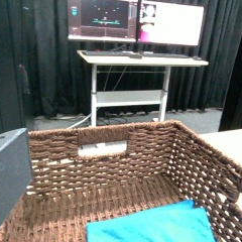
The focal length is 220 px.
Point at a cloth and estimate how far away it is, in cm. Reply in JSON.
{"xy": [151, 227], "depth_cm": 27.0}
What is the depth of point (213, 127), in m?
2.417
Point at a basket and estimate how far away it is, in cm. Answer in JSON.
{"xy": [106, 164], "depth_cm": 36.5}
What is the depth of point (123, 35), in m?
1.948
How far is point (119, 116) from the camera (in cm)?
258.9
